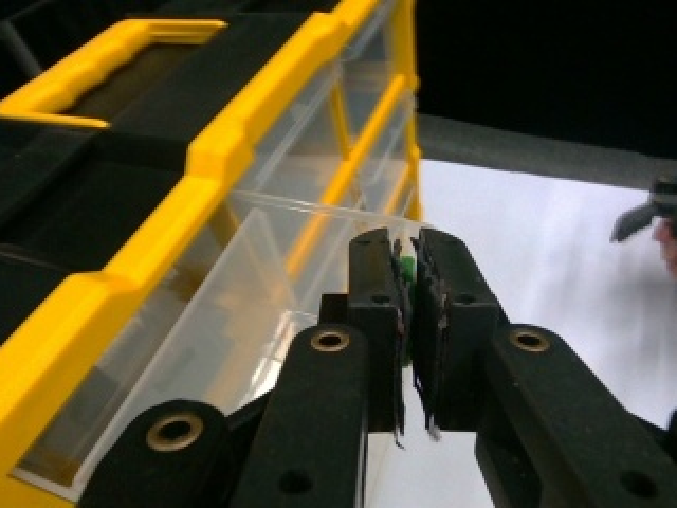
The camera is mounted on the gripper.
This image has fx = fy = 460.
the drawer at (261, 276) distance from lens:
8.3 inches
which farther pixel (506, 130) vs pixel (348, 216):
pixel (506, 130)
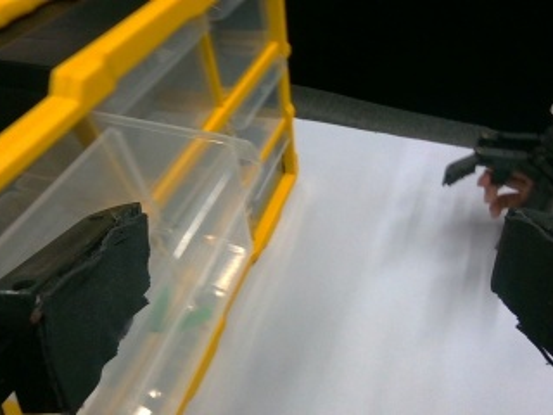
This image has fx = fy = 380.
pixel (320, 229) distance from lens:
19.6 inches
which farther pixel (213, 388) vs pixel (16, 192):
pixel (213, 388)
